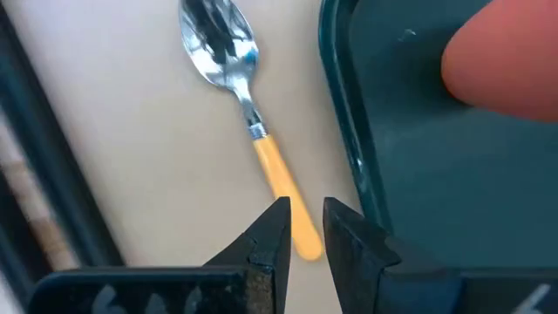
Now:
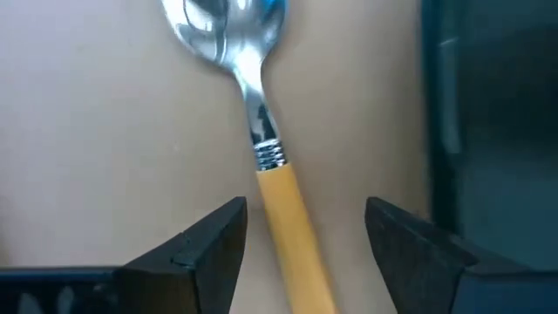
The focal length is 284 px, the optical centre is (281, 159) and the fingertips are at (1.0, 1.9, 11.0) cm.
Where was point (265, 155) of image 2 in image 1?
[256, 131]
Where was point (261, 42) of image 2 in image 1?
[249, 75]
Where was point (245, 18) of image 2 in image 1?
[236, 62]
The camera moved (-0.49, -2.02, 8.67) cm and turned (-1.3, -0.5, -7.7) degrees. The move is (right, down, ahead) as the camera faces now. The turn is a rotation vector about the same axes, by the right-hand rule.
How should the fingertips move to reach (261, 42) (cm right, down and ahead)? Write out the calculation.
Same point in image 1: (249, 75)
Lens distortion: small
With the camera's turn undone = (249, 75) rotated by (1.3, 0.5, 7.7) degrees = (263, 65)
Disparity in y = 65 − 42 = 23 px
Pixels from centre = 65 − 159 = -94 px
Depth = (focal length × move down − pixels from centre × move ahead) ÷ disparity = (284 × (-2.02) − (-94) × 8.67) ÷ 23 = (-573.68 − (-814.98)) ÷ 23 = 241.3 ÷ 23 = 10.5 cm
Right of the camera = (x − centre x) × depth ÷ focal length = (261 − 281) × 10.5 ÷ 284 = -0.7 cm
Down from the camera = (y − centre y) × depth ÷ focal length = (42 − 159) × 10.5 ÷ 284 = -4.3 cm
From the fingertips = (right, down, depth) − fingertips = (-0.7, -4.3, 10.5) − (1.0, 1.9, 11.0) = (-1.7, -6.2, -0.5) cm
Would the fingertips close on that exact spot? no
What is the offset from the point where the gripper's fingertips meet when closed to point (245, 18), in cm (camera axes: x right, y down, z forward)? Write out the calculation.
Same point in image 1: (236, 62)
Lens distortion: small
With the camera's turn undone = (236, 62) rotated by (1.3, 0.5, 7.7) degrees = (252, 50)
Disparity in y = 50 − 18 = 32 px
Pixels from centre = 50 − 159 = -109 px
Depth = (focal length × move down − pixels from centre × move ahead) ÷ disparity = (284 × (-2.02) − (-109) × 8.67) ÷ 32 = (-573.68 − (-945.03)) ÷ 32 = 371.35 ÷ 32 = 11.6 cm
Right of the camera = (x − centre x) × depth ÷ focal length = (245 − 281) × 11.6 ÷ 284 = -1.5 cm
Down from the camera = (y − centre y) × depth ÷ focal length = (18 − 159) × 11.6 ÷ 284 = -5.8 cm
From the fingertips = (right, down, depth) − fingertips = (-1.5, -5.8, 11.6) − (1.0, 1.9, 11.0) = (-2.5, -7.7, 0.6) cm
Would the fingertips close on that exact spot? no
